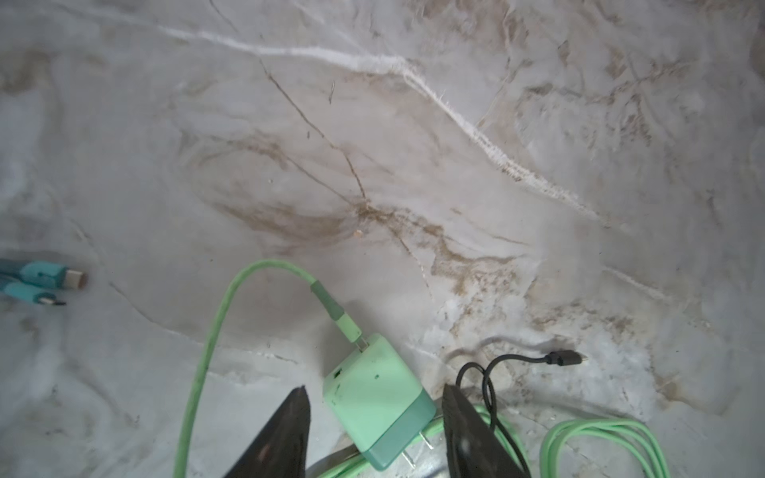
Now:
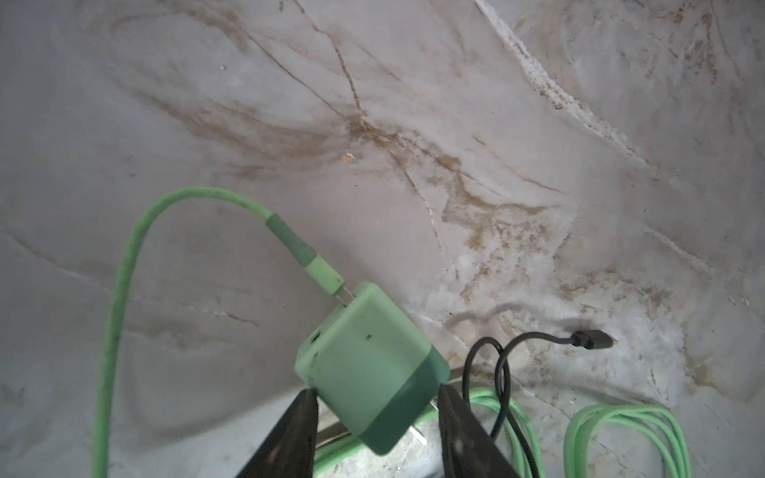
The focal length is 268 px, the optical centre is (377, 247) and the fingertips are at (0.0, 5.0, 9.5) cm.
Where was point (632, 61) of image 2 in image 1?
[576, 137]
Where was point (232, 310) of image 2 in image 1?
[278, 352]
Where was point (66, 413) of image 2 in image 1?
[165, 434]
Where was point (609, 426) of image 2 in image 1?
[589, 438]
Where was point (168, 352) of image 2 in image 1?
[234, 386]
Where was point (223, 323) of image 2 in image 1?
[272, 362]
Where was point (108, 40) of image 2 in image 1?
[197, 172]
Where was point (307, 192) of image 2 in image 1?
[330, 262]
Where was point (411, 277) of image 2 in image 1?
[410, 319]
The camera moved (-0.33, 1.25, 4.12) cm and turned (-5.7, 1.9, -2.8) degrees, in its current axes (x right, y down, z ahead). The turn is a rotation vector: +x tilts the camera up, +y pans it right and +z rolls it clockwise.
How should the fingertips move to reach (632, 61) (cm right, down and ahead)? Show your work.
In image 1: (576, 137)
Lens distortion: small
Corrected for the turn = (576, 137) rotated by (5.7, -1.9, 2.8) degrees = (577, 118)
Parallax in y = 118 - 61 = 57 px
Pixels from centre = 118 - 247 = -129 px
Depth = (focal length * move down - pixels from centre * move ahead) / parallax = (268 * 1.25 - (-129) * 4.12) / 57 = (335 - (-531.48)) / 57 = 866.48 / 57 = 15.2 cm
Right of the camera: about 14.5 cm
Down from the camera: about -10.0 cm
Offset = (right, down, depth) - fingertips = (14.5, -10.0, 15.2) - (0.0, 5.0, 9.5) = (14.5, -15.0, 5.7) cm
Between the fingers? no
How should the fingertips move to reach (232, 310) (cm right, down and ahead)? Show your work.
In image 1: (278, 352)
Lens distortion: small
Corrected for the turn = (278, 352) rotated by (5.7, -1.9, 2.8) degrees = (267, 318)
Parallax in x = 267 - 232 = 35 px
Pixels from centre = 267 - 377 = -110 px
Depth = (focal length * move right - pixels from centre * move ahead) / parallax = (268 * (-0.33) - (-110) * 4.12) / 35 = (-88.44 - (-453.2)) / 35 = 364.76 / 35 = 10.4 cm
Right of the camera: about -5.7 cm
Down from the camera: about 2.3 cm
Offset = (right, down, depth) - fingertips = (-5.7, 2.3, 10.4) - (0.0, 5.0, 9.5) = (-5.7, -2.7, 0.9) cm
Between the fingers? no
